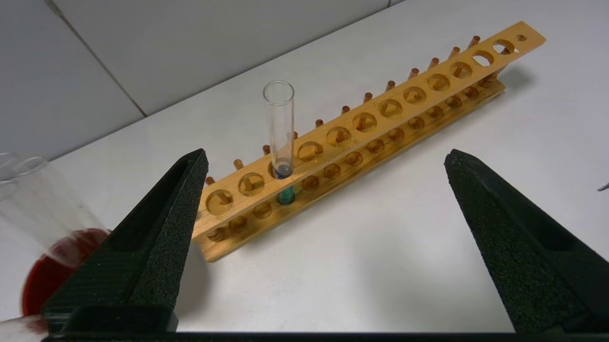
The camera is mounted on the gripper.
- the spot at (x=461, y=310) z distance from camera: 28.9cm
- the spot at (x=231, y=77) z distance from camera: 43.5cm
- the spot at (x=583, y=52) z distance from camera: 42.9cm
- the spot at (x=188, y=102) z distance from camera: 41.3cm
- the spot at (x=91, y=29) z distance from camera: 29.5cm
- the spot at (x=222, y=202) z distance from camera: 26.0cm
